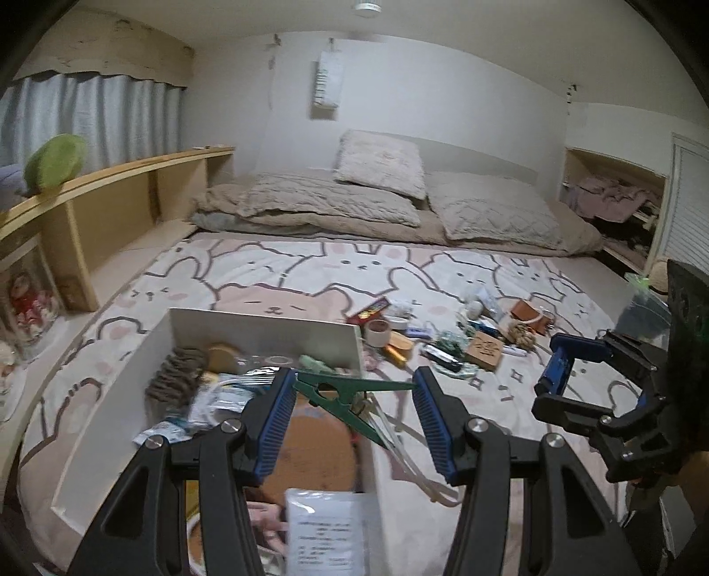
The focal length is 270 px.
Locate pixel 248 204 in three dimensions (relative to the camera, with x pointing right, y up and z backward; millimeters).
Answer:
(-360, 349, -861)

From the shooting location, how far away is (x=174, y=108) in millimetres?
854

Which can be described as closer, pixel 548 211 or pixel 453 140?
pixel 548 211

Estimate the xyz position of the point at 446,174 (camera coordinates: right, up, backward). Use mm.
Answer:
(447, 611, -1125)

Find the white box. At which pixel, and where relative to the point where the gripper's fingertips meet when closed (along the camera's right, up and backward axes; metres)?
(265, 325), offset (-0.109, 0.008, -0.204)

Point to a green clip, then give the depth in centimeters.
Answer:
(350, 392), 11.0 centimeters

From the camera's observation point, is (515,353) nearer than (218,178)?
Yes

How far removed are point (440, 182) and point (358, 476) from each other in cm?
120.1

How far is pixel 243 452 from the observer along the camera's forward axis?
6.9 centimetres

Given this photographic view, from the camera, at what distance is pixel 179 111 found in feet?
3.024

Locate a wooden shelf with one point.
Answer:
[110,177]

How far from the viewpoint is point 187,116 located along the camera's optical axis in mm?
961

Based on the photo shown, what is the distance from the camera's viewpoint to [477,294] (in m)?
0.588

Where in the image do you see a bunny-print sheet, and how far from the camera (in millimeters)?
(354, 266), 751 millimeters

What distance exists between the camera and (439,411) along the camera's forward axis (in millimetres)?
83

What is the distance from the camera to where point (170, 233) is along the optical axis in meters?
0.788

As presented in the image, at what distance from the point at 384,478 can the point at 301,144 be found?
133.9 centimetres

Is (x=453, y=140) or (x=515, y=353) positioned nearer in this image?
(x=515, y=353)

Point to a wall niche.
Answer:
(616, 204)

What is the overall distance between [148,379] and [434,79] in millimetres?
1546

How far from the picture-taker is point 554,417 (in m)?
0.115

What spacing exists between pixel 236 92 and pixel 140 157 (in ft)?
1.845
